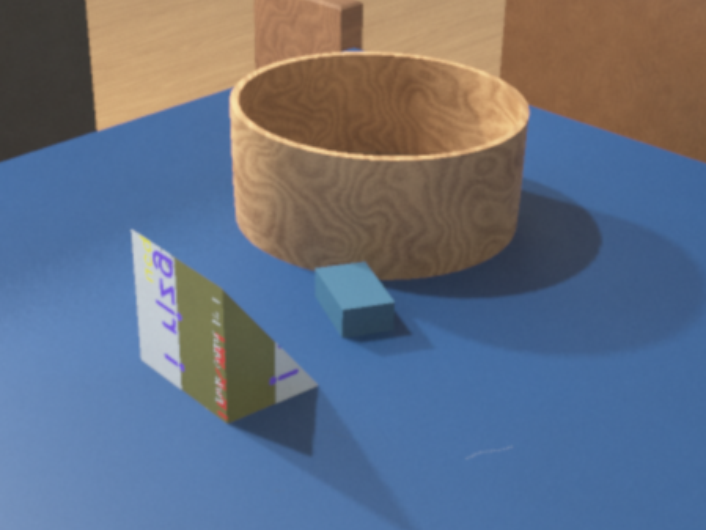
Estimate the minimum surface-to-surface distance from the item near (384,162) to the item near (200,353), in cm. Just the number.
5.9

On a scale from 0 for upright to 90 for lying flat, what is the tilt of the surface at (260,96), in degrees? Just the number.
0

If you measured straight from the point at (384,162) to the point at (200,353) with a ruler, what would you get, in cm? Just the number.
12.7

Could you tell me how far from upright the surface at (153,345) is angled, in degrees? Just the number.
0

